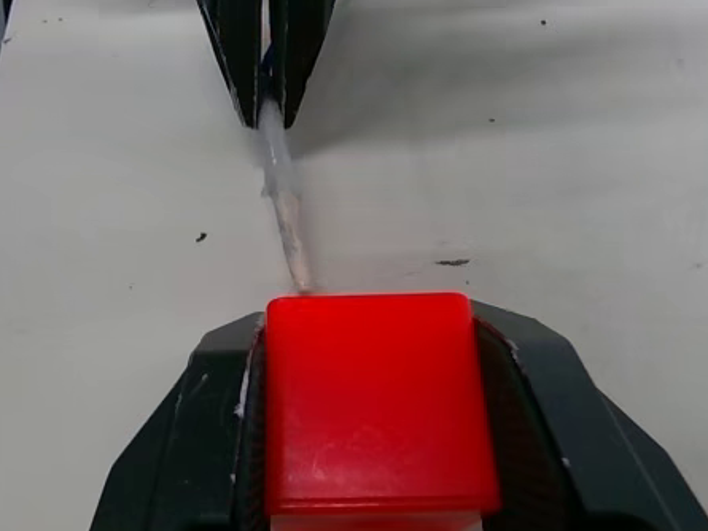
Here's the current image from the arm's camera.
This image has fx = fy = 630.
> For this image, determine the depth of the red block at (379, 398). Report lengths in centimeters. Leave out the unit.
7.9
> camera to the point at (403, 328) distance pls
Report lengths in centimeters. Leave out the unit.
8.5
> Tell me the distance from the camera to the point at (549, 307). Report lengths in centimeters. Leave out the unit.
11.9
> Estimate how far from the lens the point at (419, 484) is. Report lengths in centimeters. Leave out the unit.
7.4
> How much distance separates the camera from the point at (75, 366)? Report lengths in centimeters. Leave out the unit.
11.1
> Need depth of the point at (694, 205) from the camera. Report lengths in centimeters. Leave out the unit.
13.4
